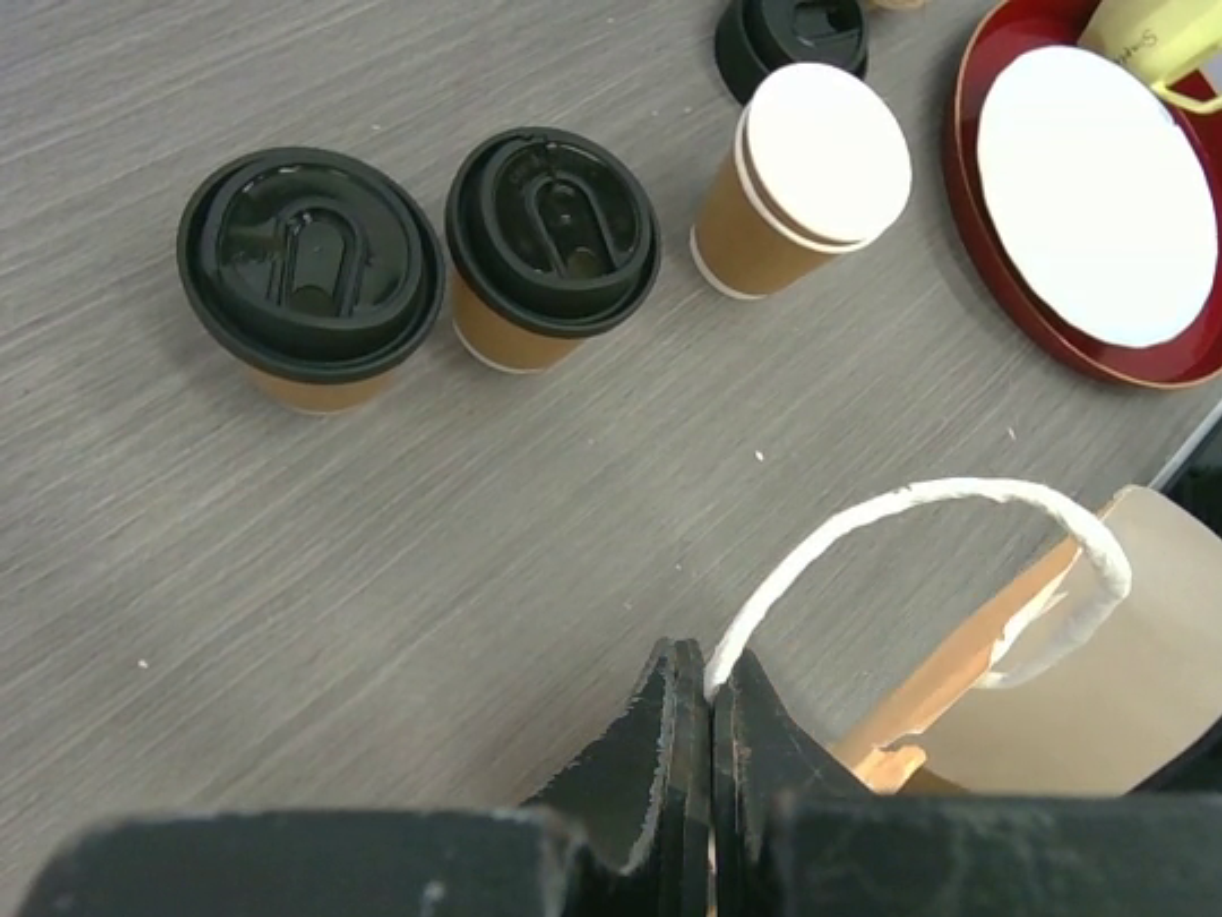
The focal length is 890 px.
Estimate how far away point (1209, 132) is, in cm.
68.6
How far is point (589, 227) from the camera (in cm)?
36.0
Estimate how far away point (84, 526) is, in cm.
35.8
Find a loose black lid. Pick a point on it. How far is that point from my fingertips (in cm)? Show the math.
Where the fingertips would meet: at (706, 657), depth ≈ 14.9 cm
Loose black lid: at (793, 37), depth ≈ 49.8 cm
Ahead = object depth - fingertip depth = 49.8 - 14.9 = 34.9 cm
Right of the fingertips ≈ 4.1 cm
Down from the fingertips ≈ -30.7 cm
Straight-line distance = sqrt(ahead^2 + right^2 + down^2) = sqrt(34.9^2 + 4.1^2 + (-30.7)^2) = 46.7 cm
